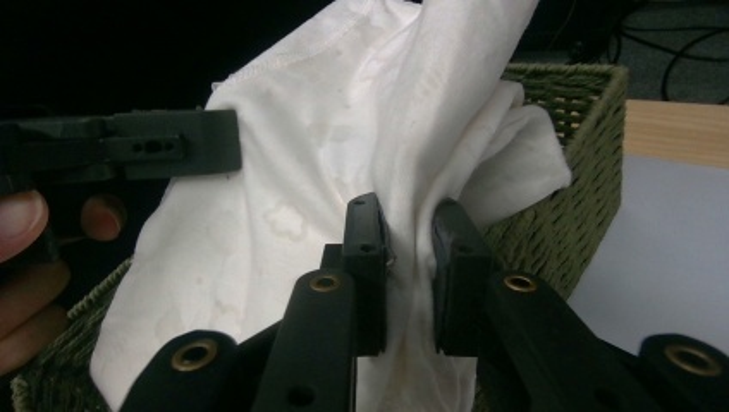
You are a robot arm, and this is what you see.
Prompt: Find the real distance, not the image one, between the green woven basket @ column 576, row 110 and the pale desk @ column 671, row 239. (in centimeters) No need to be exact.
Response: 11 cm

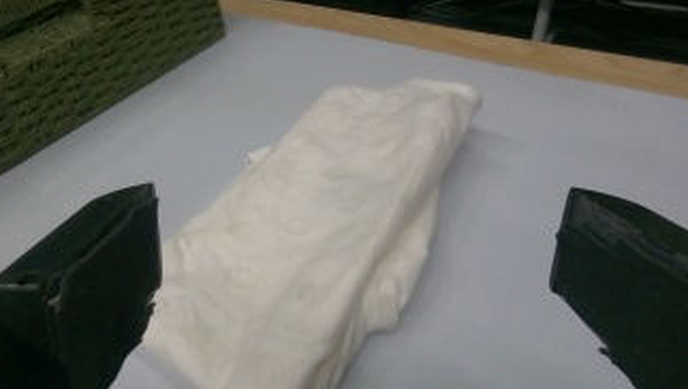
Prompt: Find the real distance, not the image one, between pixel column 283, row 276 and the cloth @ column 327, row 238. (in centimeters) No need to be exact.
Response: 3 cm

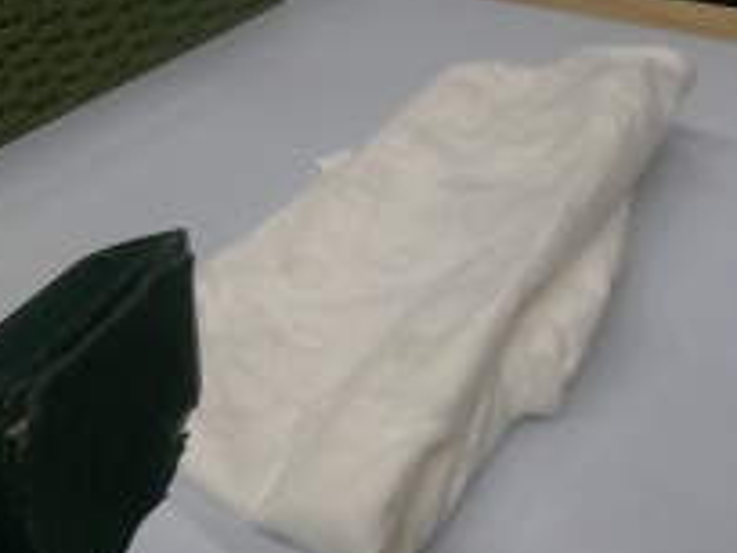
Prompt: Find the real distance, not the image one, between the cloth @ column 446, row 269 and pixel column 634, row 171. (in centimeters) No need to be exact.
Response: 8 cm

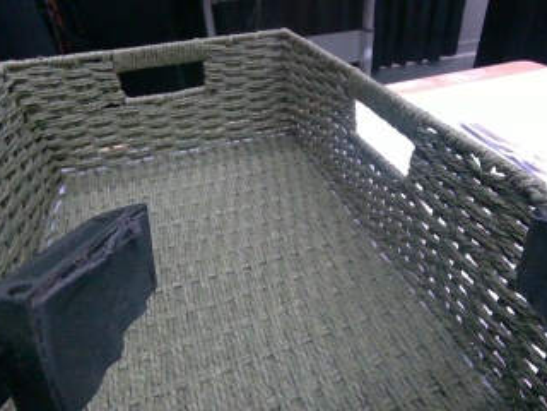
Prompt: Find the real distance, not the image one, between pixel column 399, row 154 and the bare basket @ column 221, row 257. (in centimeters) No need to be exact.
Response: 23 cm

